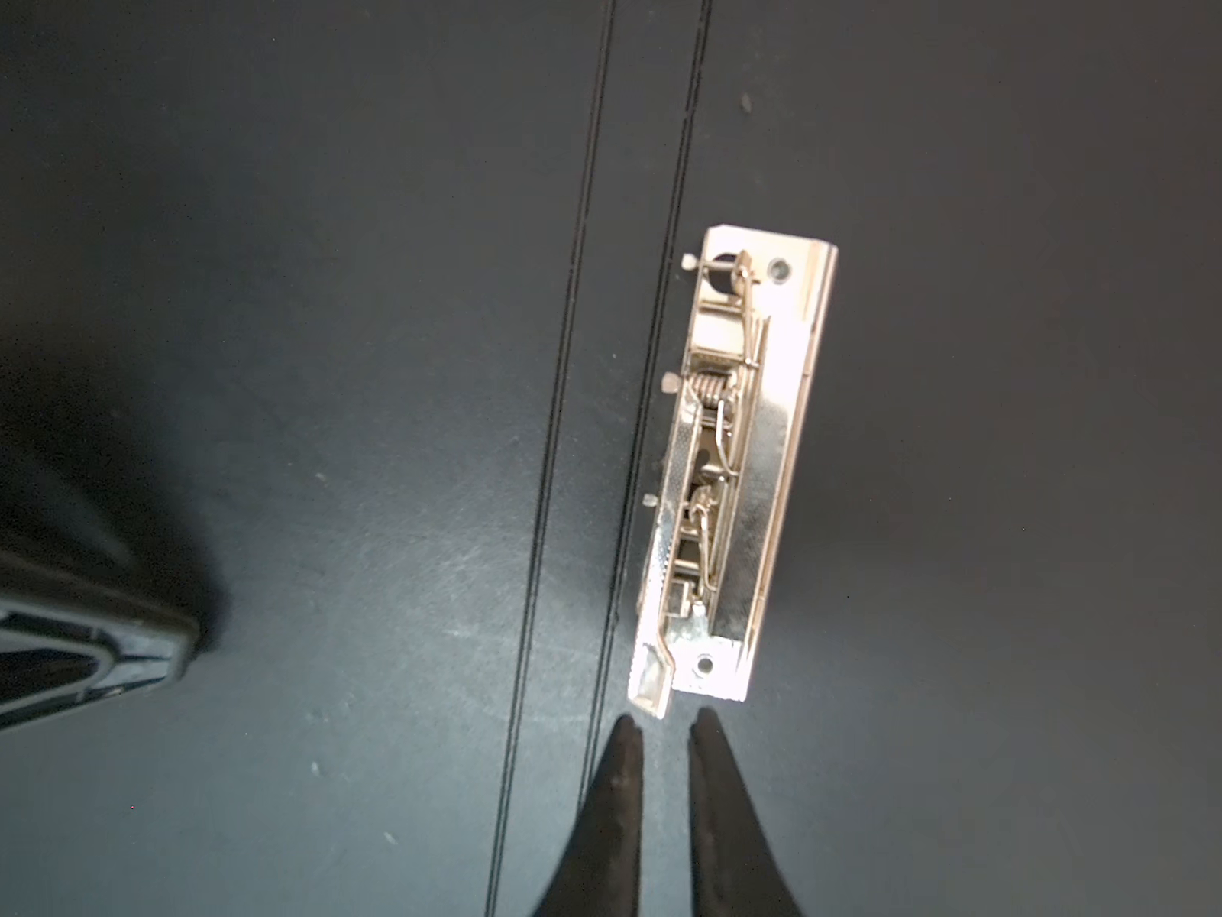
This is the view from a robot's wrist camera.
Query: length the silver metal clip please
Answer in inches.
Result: 4.6 inches
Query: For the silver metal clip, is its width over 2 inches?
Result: no
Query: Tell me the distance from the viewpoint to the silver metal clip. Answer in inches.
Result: 5.1 inches
